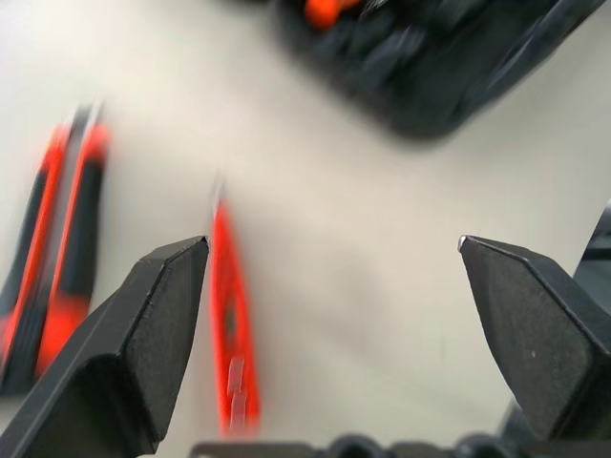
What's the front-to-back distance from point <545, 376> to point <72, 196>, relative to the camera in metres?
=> About 0.10 metres.
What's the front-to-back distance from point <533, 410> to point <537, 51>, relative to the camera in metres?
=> About 0.14 metres.
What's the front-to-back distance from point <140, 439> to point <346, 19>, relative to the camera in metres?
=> About 0.14 metres.
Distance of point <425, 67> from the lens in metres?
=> About 0.20 metres.
